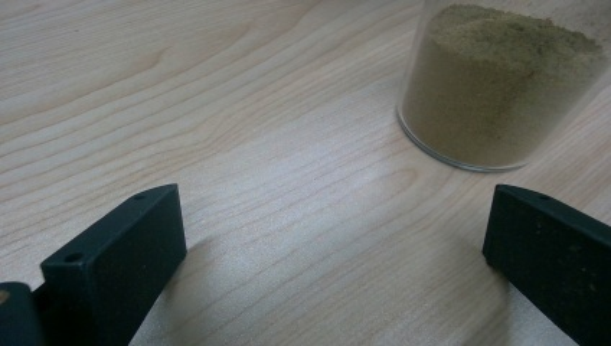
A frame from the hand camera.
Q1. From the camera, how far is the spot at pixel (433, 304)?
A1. About 97 millimeters.

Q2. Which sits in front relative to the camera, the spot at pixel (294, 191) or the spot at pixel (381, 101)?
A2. The spot at pixel (294, 191).

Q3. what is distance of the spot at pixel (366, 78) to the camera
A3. About 164 millimeters.

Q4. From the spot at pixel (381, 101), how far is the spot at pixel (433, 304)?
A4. About 94 millimeters.

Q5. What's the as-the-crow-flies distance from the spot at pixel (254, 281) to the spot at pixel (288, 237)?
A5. About 19 millimeters.

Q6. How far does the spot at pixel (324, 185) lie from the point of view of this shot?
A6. About 124 millimeters.

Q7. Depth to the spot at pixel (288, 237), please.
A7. About 111 millimeters.

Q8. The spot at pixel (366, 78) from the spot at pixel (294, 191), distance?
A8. About 79 millimeters.

